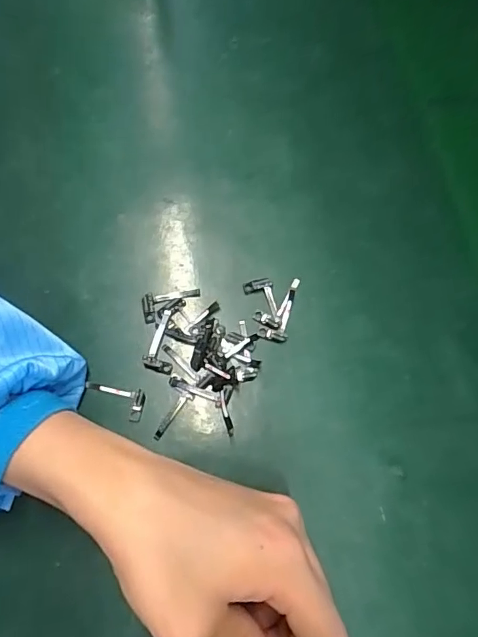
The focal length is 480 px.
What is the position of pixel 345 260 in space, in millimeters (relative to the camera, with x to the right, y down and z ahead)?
(70, -40, 317)

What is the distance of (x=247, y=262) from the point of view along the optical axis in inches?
12.23

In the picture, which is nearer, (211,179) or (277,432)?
(277,432)

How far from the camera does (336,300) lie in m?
0.308

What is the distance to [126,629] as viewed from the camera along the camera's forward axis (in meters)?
0.254

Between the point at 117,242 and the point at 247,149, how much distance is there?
11.2 centimetres

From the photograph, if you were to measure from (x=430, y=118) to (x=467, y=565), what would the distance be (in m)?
0.302

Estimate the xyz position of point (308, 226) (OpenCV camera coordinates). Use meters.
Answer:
(0.046, -0.063, 0.320)

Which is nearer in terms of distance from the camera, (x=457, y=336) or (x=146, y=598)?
(x=146, y=598)

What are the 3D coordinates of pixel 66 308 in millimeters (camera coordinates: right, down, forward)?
(-108, -7, 297)

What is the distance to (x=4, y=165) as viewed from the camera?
0.328 m

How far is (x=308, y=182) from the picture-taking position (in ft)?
1.089

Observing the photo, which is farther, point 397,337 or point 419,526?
point 397,337

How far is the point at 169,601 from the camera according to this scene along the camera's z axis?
19.8 cm

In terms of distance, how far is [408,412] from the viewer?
290 mm

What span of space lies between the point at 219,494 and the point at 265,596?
43 millimetres

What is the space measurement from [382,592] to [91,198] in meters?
0.293

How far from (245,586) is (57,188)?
0.874 feet

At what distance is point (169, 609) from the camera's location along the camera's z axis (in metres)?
0.198

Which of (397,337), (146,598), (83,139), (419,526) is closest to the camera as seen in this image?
(146,598)

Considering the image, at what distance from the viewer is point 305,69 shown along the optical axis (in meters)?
0.354

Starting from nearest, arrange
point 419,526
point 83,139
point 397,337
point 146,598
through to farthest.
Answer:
point 146,598 < point 419,526 < point 397,337 < point 83,139

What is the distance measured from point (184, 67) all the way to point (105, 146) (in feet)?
0.285
